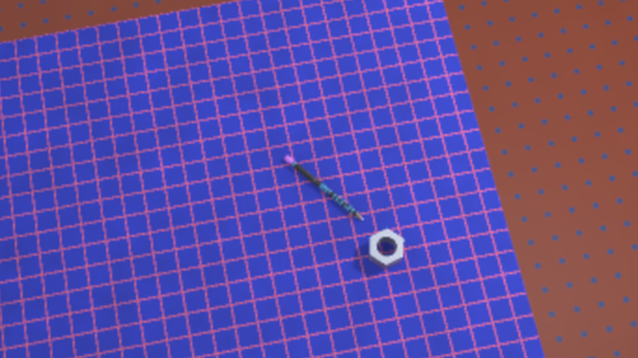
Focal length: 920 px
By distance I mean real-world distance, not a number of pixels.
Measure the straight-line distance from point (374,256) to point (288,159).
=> 16 centimeters.
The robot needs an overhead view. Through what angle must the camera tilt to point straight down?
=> 21°.
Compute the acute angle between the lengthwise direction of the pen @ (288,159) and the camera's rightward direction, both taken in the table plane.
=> 41°.
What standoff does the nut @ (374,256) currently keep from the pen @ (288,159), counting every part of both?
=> 3 centimeters.
